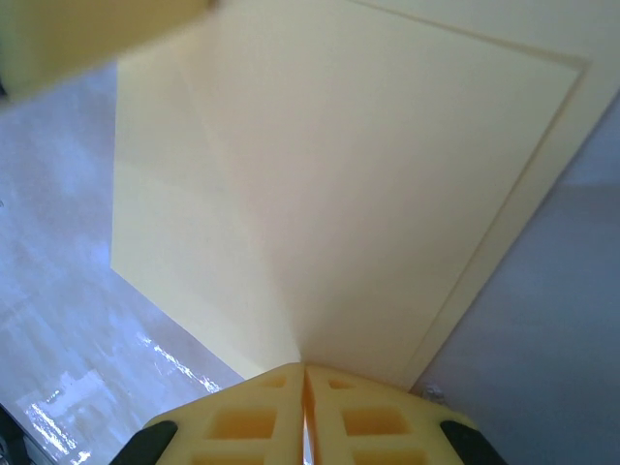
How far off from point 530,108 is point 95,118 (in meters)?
0.10

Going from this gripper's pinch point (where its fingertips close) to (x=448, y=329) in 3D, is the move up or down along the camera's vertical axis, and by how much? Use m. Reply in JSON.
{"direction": "up", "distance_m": 0.019}

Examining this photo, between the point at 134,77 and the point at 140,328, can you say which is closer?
the point at 134,77

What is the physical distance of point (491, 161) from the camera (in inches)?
2.19

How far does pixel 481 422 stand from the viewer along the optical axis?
7.0 cm

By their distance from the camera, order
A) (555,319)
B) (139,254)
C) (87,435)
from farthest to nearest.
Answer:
(87,435) → (139,254) → (555,319)

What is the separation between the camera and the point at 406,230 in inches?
2.59

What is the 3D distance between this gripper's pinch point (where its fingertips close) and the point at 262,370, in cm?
1.4

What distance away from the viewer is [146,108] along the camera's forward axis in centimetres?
9.0

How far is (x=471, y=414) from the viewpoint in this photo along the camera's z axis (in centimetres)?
7.0

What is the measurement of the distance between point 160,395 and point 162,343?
26mm

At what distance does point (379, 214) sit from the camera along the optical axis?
0.07m

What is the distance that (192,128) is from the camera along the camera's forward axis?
8.4 centimetres

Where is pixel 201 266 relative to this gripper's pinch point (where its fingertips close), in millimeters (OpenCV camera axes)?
(-29, -28, 4)

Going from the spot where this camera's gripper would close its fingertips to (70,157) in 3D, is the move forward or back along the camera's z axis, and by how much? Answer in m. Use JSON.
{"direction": "forward", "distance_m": 0.021}

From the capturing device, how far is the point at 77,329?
153 mm

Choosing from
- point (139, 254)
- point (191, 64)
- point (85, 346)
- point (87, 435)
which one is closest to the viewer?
point (191, 64)

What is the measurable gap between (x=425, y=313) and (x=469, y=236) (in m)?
0.02

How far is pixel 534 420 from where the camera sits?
64 millimetres

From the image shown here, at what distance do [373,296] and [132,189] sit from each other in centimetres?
7.2

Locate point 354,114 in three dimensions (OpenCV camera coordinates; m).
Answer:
(0.007, -0.021, 0.064)

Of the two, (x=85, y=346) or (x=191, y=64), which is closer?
(x=191, y=64)

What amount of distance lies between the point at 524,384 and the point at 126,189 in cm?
10.3

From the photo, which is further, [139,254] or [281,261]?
[139,254]

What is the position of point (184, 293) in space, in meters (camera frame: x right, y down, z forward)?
(-0.035, 0.016, 0.105)

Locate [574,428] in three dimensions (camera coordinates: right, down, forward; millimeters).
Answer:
(43, 31, 61)

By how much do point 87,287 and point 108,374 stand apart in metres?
0.04
